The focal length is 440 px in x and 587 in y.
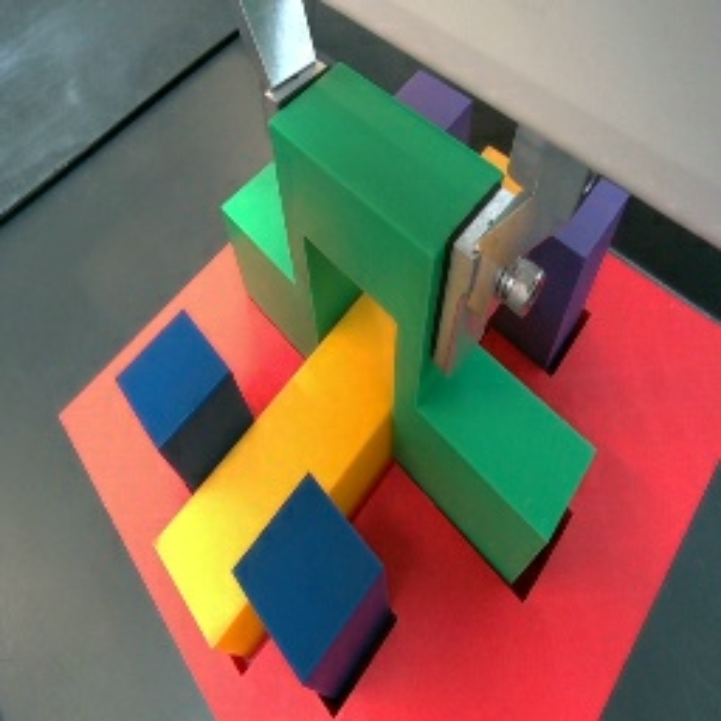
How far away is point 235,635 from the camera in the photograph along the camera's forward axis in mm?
144

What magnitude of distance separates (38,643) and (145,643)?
0.191 feet

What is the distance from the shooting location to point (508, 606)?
0.517 feet

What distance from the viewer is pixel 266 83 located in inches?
5.47

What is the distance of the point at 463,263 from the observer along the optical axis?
10.6cm

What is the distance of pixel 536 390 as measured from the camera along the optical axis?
190 millimetres

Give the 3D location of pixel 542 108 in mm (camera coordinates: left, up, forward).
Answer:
(-30, 30, 70)

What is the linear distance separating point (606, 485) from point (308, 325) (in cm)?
12.9

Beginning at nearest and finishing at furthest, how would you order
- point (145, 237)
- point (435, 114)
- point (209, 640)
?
point (209, 640) → point (435, 114) → point (145, 237)

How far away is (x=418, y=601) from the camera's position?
162 millimetres

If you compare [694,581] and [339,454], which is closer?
[339,454]

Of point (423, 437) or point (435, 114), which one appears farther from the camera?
point (435, 114)

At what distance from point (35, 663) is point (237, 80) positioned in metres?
0.361

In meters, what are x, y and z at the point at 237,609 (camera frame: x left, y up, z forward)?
(0.036, -0.060, 0.139)

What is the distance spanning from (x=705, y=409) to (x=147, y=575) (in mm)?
233

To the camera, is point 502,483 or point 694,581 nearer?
point 502,483

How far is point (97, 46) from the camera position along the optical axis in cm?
37.7

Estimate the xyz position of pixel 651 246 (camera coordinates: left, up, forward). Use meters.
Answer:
(-0.185, 0.053, 0.268)

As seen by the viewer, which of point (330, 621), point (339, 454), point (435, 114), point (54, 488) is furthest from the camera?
point (54, 488)

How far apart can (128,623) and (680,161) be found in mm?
259

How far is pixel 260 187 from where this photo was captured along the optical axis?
0.202m

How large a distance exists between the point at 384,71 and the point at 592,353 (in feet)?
0.907

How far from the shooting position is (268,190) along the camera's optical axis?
201 millimetres
